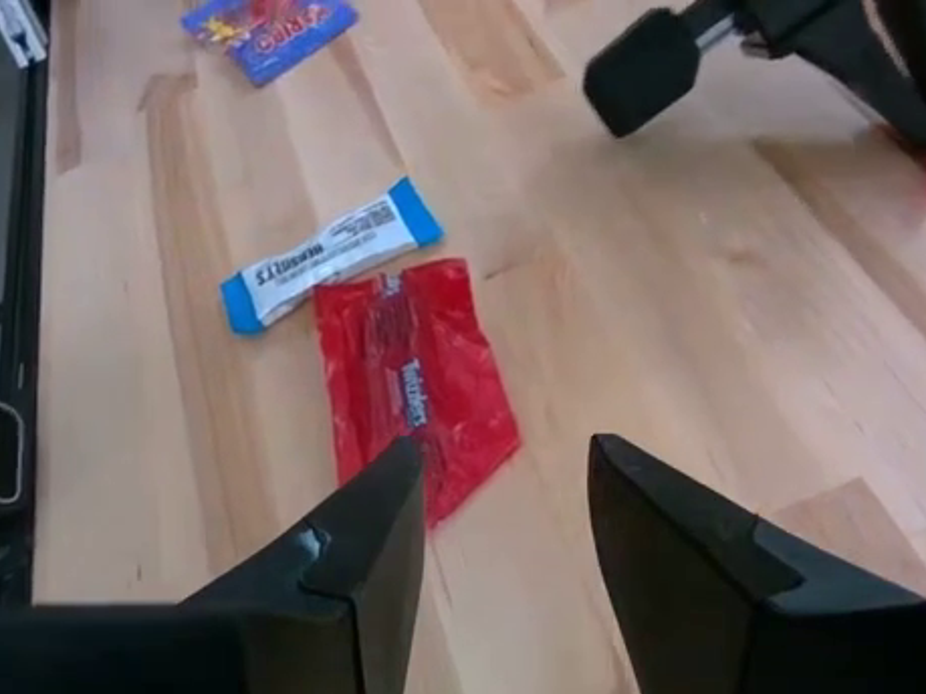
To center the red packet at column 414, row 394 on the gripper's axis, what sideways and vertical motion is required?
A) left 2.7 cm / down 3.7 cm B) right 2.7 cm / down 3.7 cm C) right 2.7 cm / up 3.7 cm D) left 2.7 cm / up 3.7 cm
A
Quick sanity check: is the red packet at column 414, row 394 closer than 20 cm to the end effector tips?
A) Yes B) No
A
